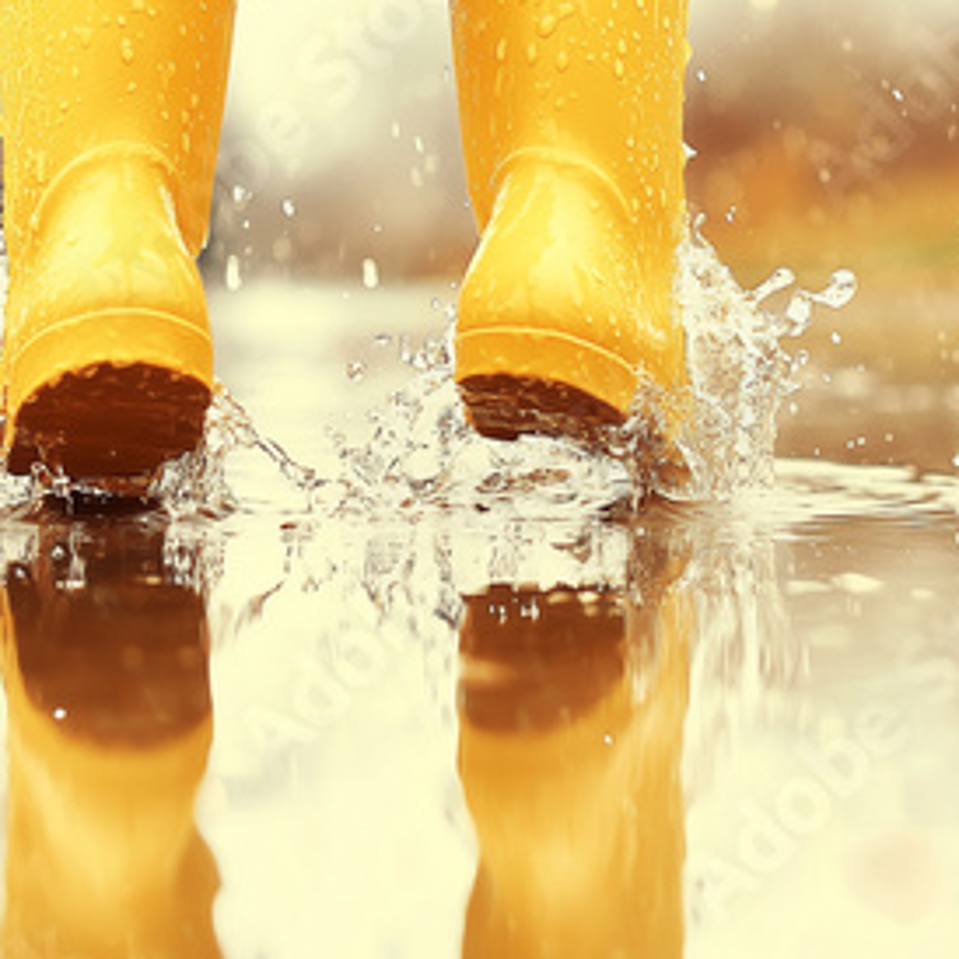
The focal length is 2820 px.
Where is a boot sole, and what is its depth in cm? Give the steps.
Position in the image: (110, 397)
Endpoints: (1, 439), (208, 362)
Size in the image = √((208 − 1)² + (439 − 362)²) = 221 px
True size ≈ 7.3 cm
Depth = focal length × true size / size in the image = 2820 × 7.3 / 221 = 93.1 cm
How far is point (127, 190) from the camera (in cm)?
96.2
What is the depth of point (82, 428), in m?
0.950
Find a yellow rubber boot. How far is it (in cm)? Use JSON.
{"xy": [110, 141], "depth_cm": 97.8}
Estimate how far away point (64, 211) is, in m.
0.965
